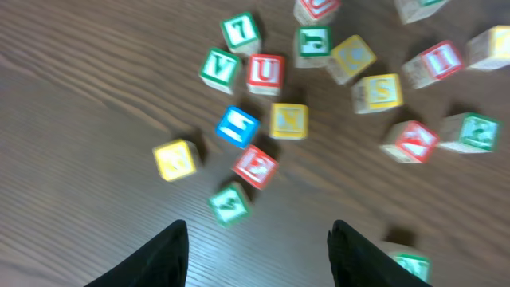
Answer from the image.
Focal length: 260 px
Scanning the photo from the right edge inward, does the blue-framed cube at (x=237, y=126) show up later than the pale-yellow-topped wooden cube at (x=353, y=57)?
Answer: Yes.
If the blue-framed cube at (x=237, y=126) slid into the pale-yellow-topped wooden cube at (x=353, y=57), which way would the pale-yellow-topped wooden cube at (x=353, y=57) get knocked from the camera's view, left or right?
Answer: Right.
Trimming the image upward from its lower edge, which of the pale-yellow-topped wooden cube at (x=353, y=57) or the blue-framed cube at (x=237, y=126) is the first to be trimmed off?
Answer: The blue-framed cube.
